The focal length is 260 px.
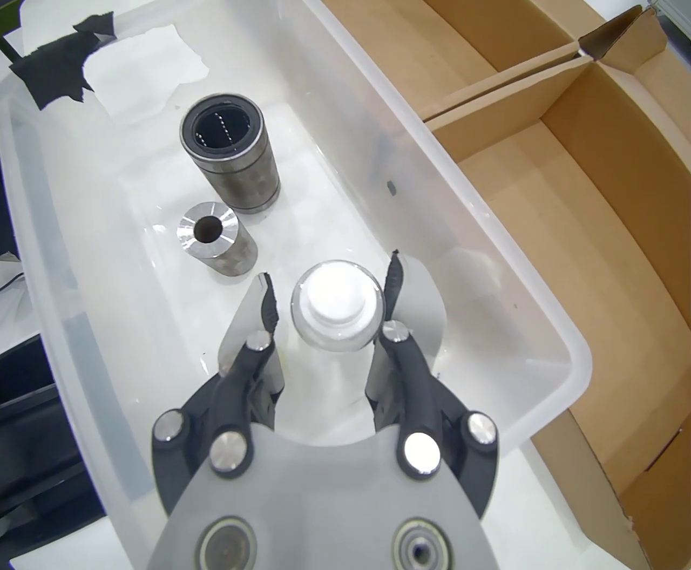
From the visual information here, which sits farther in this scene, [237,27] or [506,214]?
[506,214]

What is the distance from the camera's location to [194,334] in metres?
0.190

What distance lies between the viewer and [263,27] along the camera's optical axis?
7.05 inches

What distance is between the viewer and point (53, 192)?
0.146 meters

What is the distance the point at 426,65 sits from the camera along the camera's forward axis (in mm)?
254

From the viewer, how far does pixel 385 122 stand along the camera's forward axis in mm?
137

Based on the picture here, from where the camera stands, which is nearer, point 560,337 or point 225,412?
point 225,412

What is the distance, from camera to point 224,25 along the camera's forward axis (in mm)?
166

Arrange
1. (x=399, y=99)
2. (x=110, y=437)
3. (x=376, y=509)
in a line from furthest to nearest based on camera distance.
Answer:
(x=399, y=99) → (x=110, y=437) → (x=376, y=509)

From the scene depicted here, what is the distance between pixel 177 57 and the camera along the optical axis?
0.553ft

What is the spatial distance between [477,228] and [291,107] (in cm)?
20.9

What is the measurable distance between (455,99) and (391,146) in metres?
0.073

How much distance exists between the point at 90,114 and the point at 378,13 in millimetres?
300

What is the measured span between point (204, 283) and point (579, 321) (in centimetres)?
30.6

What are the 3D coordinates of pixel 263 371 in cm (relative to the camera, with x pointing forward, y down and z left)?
(7.9, 3.1, 2.3)

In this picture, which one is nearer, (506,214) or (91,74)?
(91,74)

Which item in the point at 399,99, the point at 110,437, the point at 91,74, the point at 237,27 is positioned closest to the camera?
the point at 110,437

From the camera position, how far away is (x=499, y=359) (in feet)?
0.481

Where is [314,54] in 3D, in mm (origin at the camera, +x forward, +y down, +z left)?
(163, -142, 14)

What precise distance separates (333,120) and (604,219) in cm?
26.6

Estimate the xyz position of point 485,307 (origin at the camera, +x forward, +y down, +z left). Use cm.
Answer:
(13.9, 2.0, -8.3)

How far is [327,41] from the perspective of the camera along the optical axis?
14.4cm
